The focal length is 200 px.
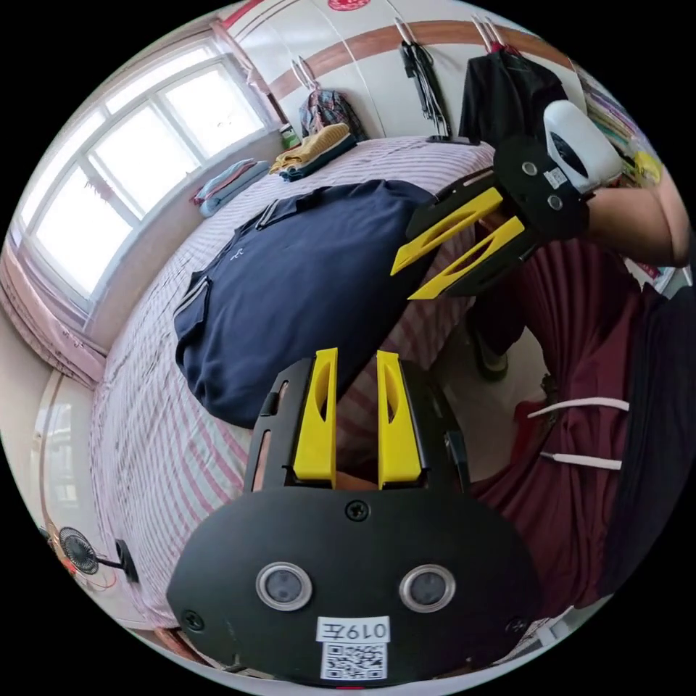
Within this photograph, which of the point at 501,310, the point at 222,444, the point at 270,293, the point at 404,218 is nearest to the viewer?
the point at 222,444

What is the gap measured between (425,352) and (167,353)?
0.915m

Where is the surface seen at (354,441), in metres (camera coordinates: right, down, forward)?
(0.009, 0.181, 0.394)

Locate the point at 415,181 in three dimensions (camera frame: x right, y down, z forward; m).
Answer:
(0.198, -0.519, 0.471)

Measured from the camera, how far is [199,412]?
38.6cm

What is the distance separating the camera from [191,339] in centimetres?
50.3

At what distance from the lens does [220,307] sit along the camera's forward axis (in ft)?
1.732

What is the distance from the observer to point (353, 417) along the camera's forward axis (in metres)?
0.366

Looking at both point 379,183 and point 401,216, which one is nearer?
point 401,216

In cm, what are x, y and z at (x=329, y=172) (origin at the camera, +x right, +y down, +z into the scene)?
(-11.0, -93.2, 81.1)

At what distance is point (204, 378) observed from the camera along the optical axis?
315 millimetres

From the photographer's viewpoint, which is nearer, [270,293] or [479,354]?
[270,293]

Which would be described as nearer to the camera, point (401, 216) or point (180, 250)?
point (401, 216)

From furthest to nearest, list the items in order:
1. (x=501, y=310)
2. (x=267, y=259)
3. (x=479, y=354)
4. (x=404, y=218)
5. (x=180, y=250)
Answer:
(x=180, y=250) → (x=479, y=354) → (x=501, y=310) → (x=267, y=259) → (x=404, y=218)

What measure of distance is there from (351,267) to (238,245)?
2.127ft

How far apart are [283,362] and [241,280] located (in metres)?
0.375

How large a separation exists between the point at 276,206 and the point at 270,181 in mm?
1002

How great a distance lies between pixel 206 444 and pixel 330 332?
13.56 inches

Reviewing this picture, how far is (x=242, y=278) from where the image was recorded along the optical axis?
54.3cm

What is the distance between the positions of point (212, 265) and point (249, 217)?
16.58 inches

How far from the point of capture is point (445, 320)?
55.1cm

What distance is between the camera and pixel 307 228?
539mm

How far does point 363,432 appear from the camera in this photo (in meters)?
0.400
